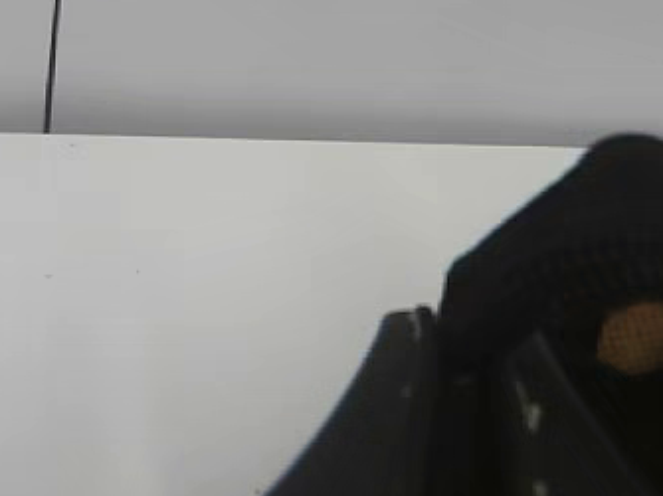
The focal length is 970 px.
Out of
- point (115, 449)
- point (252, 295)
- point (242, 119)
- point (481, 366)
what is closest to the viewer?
point (481, 366)

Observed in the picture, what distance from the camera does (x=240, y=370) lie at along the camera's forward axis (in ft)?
1.26

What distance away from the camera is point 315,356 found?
0.40m

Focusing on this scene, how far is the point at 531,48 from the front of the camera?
1.564ft

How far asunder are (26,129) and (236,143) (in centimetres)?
9.5

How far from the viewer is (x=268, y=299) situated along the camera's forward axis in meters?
0.41

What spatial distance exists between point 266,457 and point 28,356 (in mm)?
93

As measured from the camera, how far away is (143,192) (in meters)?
0.44

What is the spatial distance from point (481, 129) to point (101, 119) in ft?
0.64

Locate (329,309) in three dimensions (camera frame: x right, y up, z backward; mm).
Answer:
(-1, -25, -415)

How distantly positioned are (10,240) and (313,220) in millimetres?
126

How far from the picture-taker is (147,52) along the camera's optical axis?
1.464 ft

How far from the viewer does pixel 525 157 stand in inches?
20.47

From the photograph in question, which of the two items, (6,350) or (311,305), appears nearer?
(6,350)

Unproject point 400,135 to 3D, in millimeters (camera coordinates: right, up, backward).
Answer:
(36, 59, -512)

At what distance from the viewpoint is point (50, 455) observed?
1.138 feet

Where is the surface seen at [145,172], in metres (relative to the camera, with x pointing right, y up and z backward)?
(-0.083, 0.034, -0.450)

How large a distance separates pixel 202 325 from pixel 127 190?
0.08 m

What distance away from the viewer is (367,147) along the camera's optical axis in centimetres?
49.7

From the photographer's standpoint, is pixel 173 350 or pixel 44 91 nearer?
pixel 173 350

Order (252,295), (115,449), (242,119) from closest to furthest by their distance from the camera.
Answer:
(115,449)
(252,295)
(242,119)

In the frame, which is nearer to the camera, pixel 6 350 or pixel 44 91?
pixel 6 350

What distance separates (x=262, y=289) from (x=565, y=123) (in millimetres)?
207
